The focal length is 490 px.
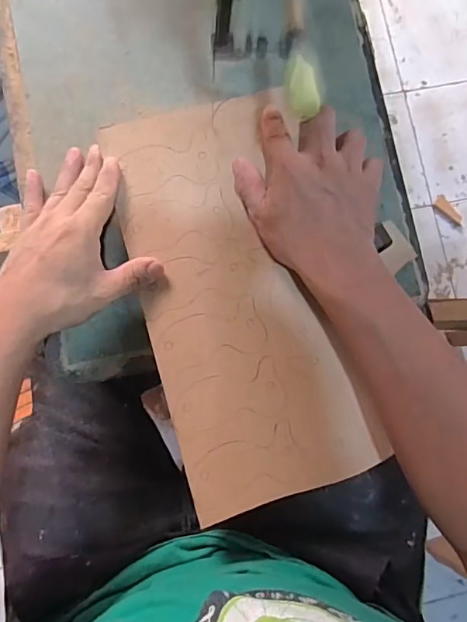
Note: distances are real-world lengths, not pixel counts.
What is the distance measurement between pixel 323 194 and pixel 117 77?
0.240 m

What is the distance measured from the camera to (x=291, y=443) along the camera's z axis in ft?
1.387

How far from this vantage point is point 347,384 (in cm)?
43.1

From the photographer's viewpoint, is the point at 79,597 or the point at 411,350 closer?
the point at 411,350

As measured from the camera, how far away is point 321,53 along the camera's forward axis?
0.482 meters

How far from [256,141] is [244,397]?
0.769ft

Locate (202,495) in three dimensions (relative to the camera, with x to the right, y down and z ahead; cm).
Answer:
(-2.6, 15.6, 41.3)

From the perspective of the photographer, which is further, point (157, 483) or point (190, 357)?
point (157, 483)

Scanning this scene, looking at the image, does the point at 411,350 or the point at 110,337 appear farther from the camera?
the point at 110,337

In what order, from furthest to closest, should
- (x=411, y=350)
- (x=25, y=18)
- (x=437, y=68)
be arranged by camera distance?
(x=437, y=68) > (x=25, y=18) > (x=411, y=350)

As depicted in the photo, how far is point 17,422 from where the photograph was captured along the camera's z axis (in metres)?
0.522

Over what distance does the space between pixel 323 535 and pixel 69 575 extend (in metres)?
0.239

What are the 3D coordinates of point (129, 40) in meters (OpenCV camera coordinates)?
(-0.103, -0.267, 0.481)

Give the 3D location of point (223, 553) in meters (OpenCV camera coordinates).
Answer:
(-0.010, 0.225, 0.452)

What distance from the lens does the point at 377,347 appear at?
361 millimetres

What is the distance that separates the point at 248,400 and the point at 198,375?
4.8 cm

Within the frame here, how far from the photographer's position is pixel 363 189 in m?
0.404

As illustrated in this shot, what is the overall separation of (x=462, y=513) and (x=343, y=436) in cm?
11.5

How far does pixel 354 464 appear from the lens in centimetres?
42.4

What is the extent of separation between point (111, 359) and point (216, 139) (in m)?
0.224

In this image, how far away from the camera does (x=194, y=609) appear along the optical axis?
37.8 cm

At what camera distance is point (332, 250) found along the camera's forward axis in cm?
38.6

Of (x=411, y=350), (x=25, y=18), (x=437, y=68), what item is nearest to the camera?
(x=411, y=350)
